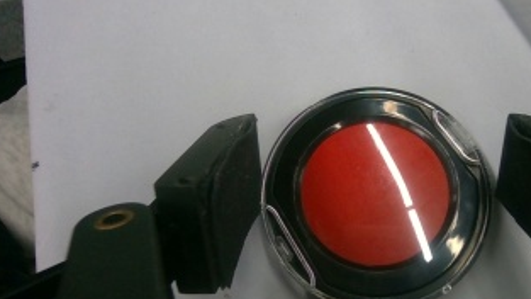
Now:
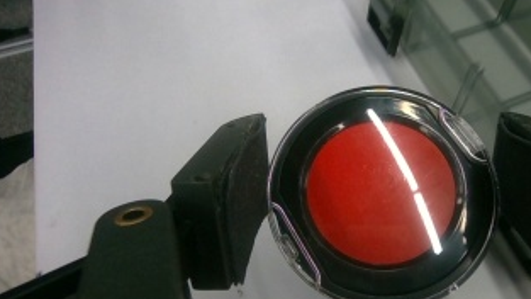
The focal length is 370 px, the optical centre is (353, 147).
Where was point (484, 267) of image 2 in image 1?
out of view
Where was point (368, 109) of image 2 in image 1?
moved
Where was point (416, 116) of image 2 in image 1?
moved
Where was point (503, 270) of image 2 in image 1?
out of view
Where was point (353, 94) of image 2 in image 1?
on the gripper
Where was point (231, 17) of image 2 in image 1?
out of view
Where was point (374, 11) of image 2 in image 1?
out of view
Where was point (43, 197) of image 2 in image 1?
[37, 78]
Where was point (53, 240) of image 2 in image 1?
[51, 127]
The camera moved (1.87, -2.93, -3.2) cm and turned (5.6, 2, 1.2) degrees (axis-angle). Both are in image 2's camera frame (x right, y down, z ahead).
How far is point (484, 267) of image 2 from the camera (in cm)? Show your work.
Same point in image 1: out of view, so can't triangulate
Depth by eye ≈ 14.1 cm
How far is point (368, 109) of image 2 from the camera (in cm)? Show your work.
Same point in image 1: it moved, so can't triangulate
Depth by eye ≈ 9.4 cm
